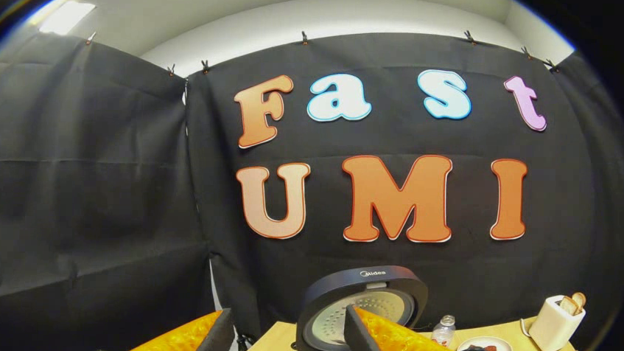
**Question:** The spot at (474, 208) and the spot at (295, 251): which of them is farther from the lens?
**Answer:** the spot at (295, 251)

**Question:** camera to the spot at (485, 197) longer than camera to the spot at (145, 99)?
**Answer:** no

**Question:** how far the spot at (295, 251) from the spot at (344, 242)
**Answer:** approx. 0.201 metres

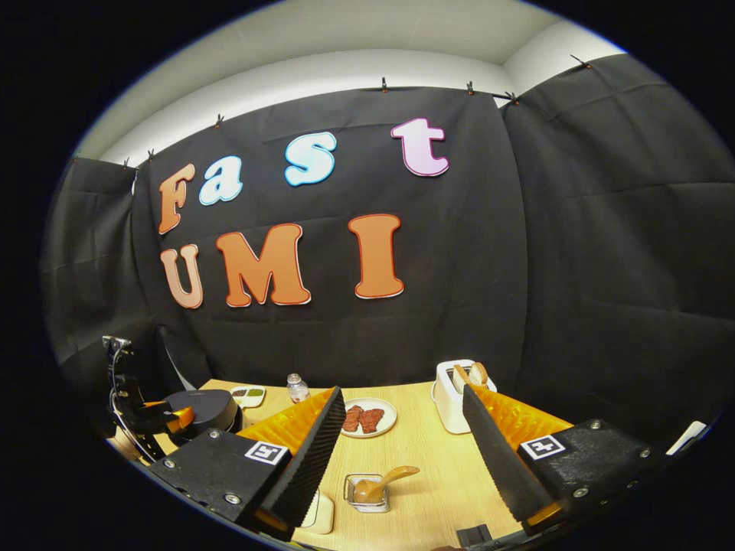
**Question:** camera to the spot at (279, 266) longer than camera to the spot at (599, 219)?
**Answer:** yes

**Question:** how far the spot at (206, 353) from the spot at (387, 263)
**Answer:** approx. 0.991 metres

